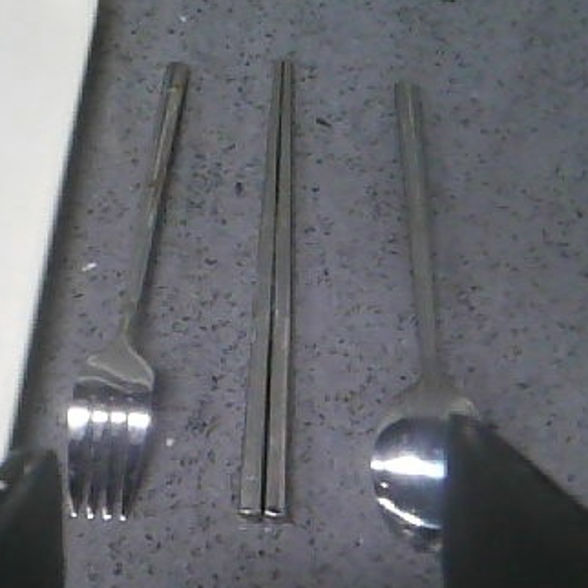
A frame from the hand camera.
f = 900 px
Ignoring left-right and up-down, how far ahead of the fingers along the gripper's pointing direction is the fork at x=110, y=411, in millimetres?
148 millimetres forward.
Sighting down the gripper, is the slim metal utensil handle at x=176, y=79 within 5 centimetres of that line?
yes
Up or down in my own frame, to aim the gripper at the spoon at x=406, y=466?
Go down.
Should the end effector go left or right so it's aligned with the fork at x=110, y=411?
Going by the photo, left.
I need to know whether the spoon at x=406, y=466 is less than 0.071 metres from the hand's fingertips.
no
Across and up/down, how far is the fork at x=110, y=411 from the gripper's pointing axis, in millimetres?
Move 45 millimetres left and 70 millimetres down.
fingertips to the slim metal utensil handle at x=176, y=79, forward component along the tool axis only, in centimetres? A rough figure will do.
Around 26 centimetres to go.
